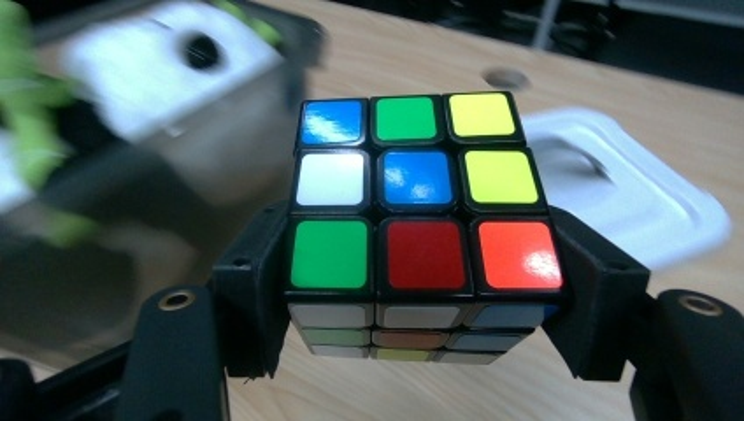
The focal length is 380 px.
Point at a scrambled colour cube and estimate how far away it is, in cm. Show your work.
Position in the image: (422, 228)
Opposite edges: (290, 228), (551, 228)
Apparent size = 551 − 290 = 261 px
True size ≈ 5.7 cm
Depth = focal length × true size / apparent size = 380 × 5.7 / 261 = 8.3 cm
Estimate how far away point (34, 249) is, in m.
0.158
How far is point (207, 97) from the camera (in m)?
0.196
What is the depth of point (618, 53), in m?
0.833
